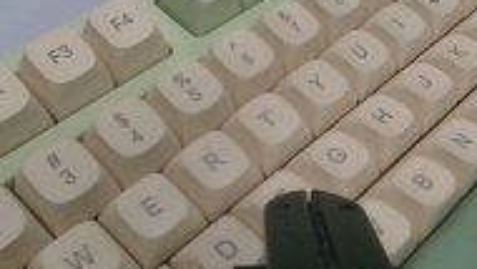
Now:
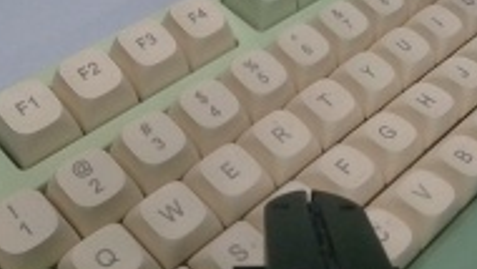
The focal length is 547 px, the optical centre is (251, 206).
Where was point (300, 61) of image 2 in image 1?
[238, 73]
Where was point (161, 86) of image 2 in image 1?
[81, 105]
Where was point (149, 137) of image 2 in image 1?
[57, 169]
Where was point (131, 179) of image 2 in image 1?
[36, 220]
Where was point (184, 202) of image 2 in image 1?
[96, 247]
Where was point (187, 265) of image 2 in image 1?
out of view
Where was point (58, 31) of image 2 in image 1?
out of view
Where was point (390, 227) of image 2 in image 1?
out of view
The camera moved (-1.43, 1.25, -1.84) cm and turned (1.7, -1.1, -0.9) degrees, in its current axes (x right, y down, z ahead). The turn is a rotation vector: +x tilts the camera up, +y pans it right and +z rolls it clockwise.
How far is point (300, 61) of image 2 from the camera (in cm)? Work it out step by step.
Same point in image 1: (238, 73)
Lens distortion: small
Without the rotation = (238, 73) rotated by (-1.7, 1.1, 0.9) degrees = (251, 90)
Disparity in x = 251 - 300 = -49 px
Pixels from centre = 251 - 251 = 0 px
Depth = (focal length · move right - pixels from centre · move ahead) / disparity = (547 · (-1.43) - 0 · (-1.84)) / (-49) = (-782.21 - 0) / (-49) = -782.21 / (-49) = 16.0 cm
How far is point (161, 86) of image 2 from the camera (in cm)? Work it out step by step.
Same point in image 1: (81, 105)
Lens distortion: small
Without the rotation = (81, 105) rotated by (-1.7, 1.1, 0.9) degrees = (95, 120)
Disparity in x = 95 - 161 = -66 px
Pixels from centre = 95 - 251 = -156 px
Depth = (focal length · move right - pixels from centre · move ahead) / disparity = (547 · (-1.43) - (-156) · (-1.84)) / (-66) = (-782.21 - 287.04) / (-66) = -1069.25 / (-66) = 16.2 cm
